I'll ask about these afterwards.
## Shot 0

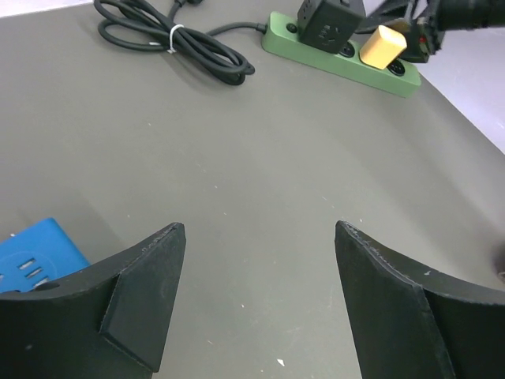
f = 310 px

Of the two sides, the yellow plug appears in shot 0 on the right.
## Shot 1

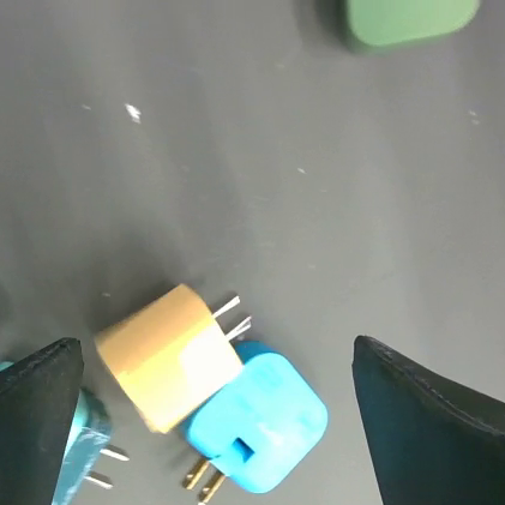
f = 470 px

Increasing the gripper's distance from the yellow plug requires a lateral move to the right.
